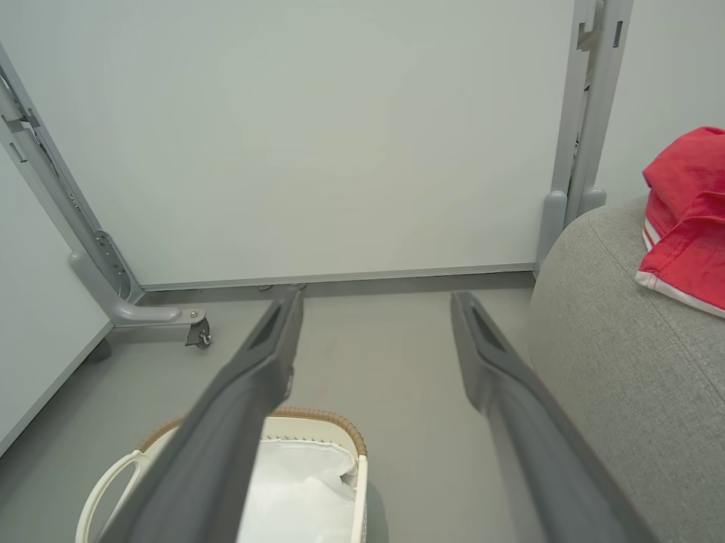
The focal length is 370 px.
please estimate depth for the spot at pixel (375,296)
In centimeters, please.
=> Estimated at 90.8 centimeters.
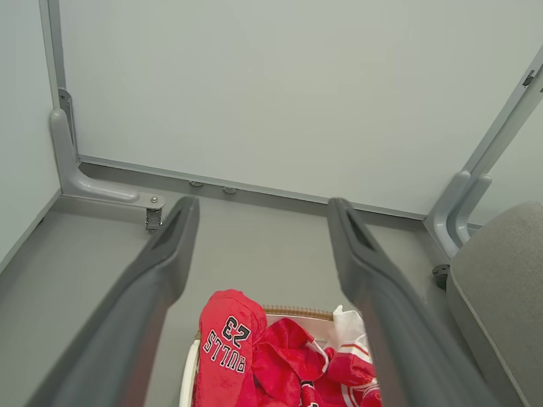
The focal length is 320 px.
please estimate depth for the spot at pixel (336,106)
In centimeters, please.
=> Estimated at 74.1 centimeters.
